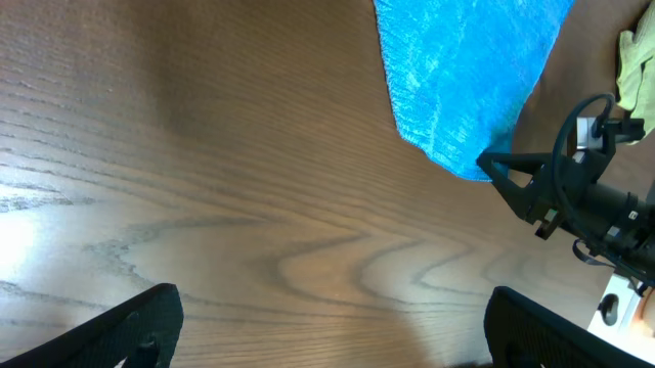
Q1. Which direction, left or right, aligns the end effector with the cloth at (467, 47)?
A1. right

Q2. Question for the scene: gripper goes 510mm ahead in its facing direction — is the cloth at (467, 47) still beyond it? Return a boolean.
A2. false

Q3. If I want the jaws centered on the cloth at (467, 47) vertically in the wrist view, how far up or down do I go? Roughly is fine.
A3. 50mm up

